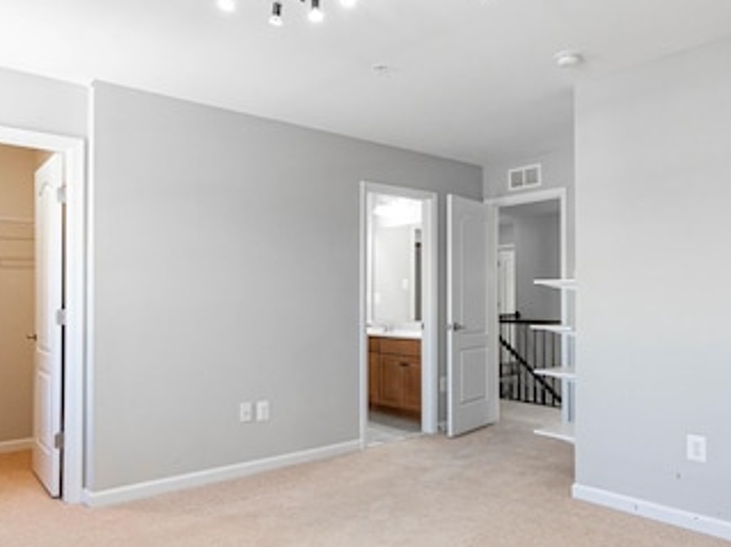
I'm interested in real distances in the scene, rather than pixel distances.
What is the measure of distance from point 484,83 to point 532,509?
2.45m

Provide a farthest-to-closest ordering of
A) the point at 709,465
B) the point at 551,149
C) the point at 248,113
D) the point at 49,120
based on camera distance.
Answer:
the point at 551,149 → the point at 248,113 → the point at 49,120 → the point at 709,465

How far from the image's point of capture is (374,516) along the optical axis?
3.30 m

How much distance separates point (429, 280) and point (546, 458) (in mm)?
1736

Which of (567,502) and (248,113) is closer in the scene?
(567,502)

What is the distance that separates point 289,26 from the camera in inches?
114

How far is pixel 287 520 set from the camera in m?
3.24

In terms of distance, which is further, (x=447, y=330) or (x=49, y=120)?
(x=447, y=330)

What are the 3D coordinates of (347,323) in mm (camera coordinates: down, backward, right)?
(392, -4705, -129)

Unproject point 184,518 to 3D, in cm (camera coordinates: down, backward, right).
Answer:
(132, -330, -96)

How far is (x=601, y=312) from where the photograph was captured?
3454 mm

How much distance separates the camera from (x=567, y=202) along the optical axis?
16.6 ft

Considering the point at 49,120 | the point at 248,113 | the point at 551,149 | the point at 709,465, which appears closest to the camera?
the point at 709,465

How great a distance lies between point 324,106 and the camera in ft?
13.3

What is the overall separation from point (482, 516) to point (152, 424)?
2006mm

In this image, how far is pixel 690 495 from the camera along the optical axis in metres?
3.04

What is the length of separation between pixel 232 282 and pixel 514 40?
7.50 feet

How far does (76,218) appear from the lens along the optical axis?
3591mm

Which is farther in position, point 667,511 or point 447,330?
point 447,330

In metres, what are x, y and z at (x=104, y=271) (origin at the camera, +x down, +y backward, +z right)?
(-0.01, -3.60, -1.49)

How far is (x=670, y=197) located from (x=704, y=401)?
41.8 inches

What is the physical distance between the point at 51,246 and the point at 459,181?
333cm

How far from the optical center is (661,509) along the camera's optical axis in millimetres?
3148
